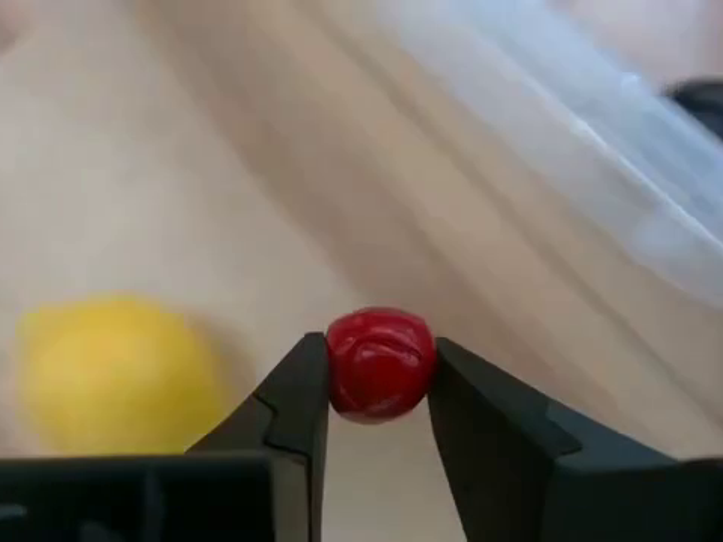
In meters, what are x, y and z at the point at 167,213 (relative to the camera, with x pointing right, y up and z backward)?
(-0.065, 0.019, -0.158)

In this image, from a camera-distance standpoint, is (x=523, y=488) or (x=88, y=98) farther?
(x=88, y=98)

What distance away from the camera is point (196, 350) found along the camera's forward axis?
12.9cm

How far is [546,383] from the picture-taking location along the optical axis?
0.478ft

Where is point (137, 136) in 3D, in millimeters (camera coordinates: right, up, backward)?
(-78, 47, -164)

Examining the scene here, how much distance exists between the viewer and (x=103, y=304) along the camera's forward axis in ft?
0.395

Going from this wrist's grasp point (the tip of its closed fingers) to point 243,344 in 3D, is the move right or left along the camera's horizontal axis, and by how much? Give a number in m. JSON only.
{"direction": "left", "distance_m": 0.039}

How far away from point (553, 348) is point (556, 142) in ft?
0.212

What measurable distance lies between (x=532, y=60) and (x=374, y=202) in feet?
0.232

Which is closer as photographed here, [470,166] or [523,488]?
[523,488]

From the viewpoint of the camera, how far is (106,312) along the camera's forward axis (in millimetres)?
118

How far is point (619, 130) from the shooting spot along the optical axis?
15.9cm

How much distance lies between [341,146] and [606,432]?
4.73 inches

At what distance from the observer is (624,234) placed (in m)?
0.152

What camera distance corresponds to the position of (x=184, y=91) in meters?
0.167

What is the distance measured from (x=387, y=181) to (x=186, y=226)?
68 millimetres

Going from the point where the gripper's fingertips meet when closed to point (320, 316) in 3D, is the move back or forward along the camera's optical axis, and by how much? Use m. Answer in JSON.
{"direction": "forward", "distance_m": 0.041}

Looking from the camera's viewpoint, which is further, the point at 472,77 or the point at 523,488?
the point at 472,77

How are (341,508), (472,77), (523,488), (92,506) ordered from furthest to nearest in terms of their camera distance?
(472,77), (341,508), (523,488), (92,506)

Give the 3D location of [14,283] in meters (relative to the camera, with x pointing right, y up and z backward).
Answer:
(-0.117, -0.004, -0.154)

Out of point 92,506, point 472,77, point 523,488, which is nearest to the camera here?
point 92,506

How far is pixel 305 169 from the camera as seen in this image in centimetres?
16.0

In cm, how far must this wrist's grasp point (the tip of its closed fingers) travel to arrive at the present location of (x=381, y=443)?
4.6

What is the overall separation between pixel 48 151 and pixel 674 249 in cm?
20.6

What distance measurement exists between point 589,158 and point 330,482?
0.415 feet

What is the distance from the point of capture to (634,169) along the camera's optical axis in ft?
0.512

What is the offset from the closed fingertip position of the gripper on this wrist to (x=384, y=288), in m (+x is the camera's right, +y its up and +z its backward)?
(0.005, 0.014, -0.042)
